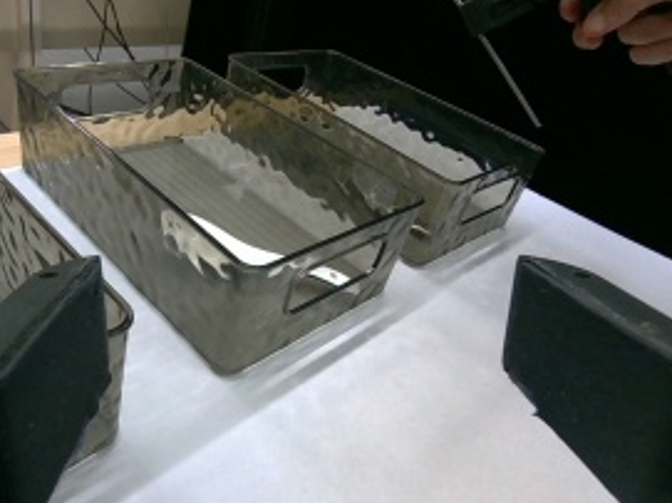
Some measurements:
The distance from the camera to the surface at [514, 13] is fifteen inches.
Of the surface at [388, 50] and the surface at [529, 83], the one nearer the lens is the surface at [529, 83].
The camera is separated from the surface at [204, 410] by ten inches.
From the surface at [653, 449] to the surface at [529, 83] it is thirty-seven inches.
